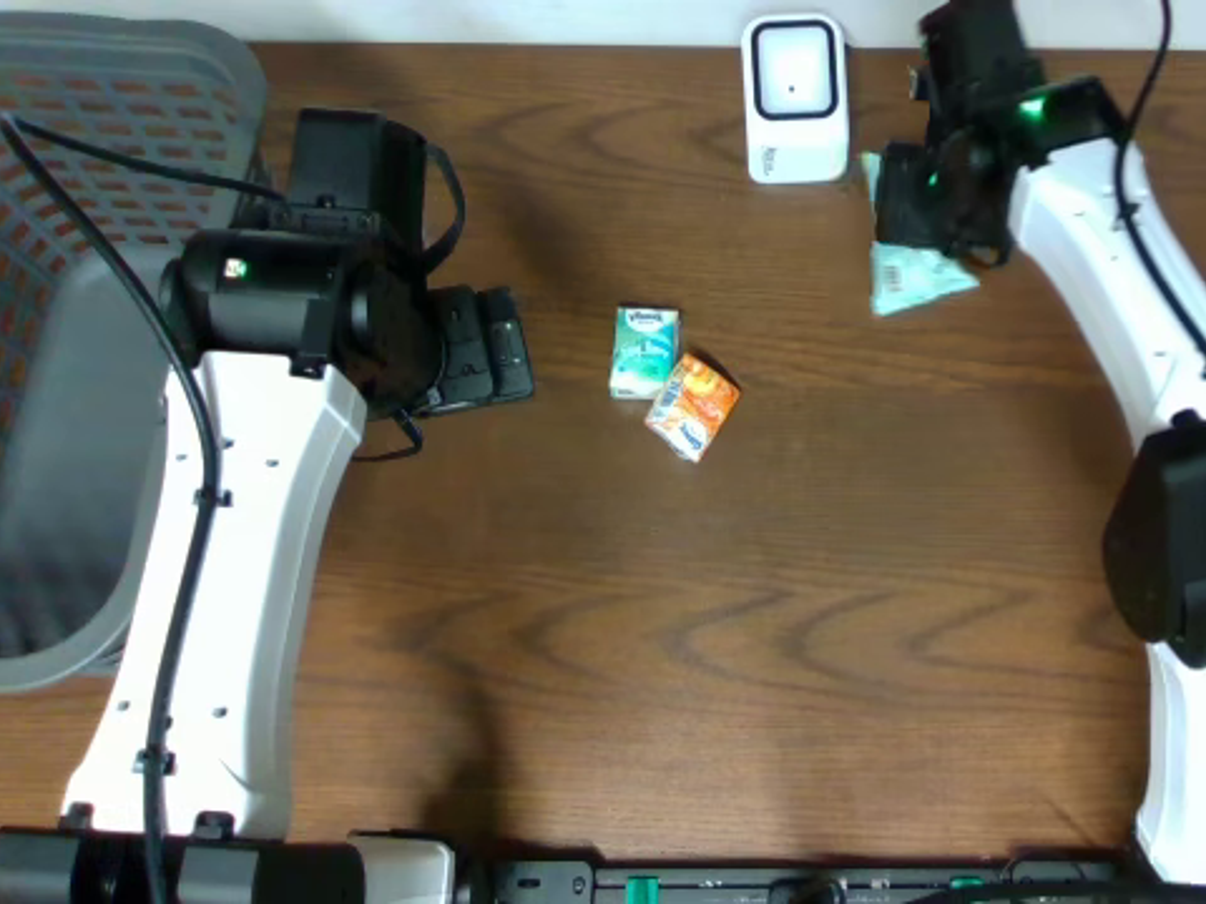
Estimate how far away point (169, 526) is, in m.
0.425
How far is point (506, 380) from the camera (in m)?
0.660
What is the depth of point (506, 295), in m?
0.670
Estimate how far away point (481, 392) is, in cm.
63.9
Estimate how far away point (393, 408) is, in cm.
63.6
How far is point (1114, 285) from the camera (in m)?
0.560
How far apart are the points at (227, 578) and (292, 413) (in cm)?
6.6
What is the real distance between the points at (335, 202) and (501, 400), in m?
0.171
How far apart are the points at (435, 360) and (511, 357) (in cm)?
5.8
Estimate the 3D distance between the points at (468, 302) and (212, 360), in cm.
20.9
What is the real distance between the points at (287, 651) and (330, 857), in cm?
8.2
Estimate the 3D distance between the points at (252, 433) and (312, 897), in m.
0.176
